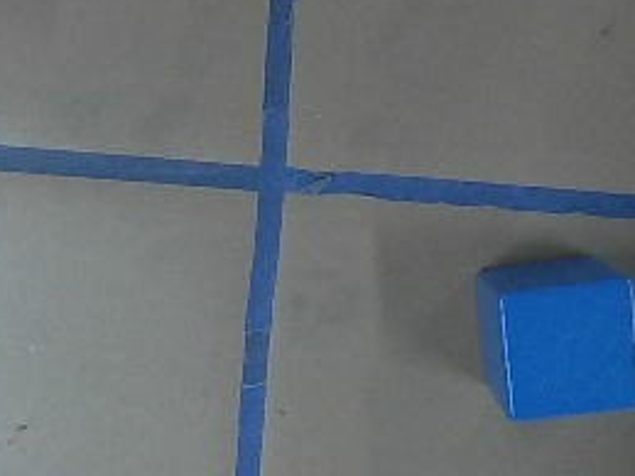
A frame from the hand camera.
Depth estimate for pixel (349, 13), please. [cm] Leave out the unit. 44.0
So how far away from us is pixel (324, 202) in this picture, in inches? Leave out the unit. 17.7
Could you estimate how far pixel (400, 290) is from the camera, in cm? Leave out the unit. 45.5
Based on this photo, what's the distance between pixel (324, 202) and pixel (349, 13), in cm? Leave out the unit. 7.3
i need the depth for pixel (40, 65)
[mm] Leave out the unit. 439
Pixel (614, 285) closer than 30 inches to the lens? yes
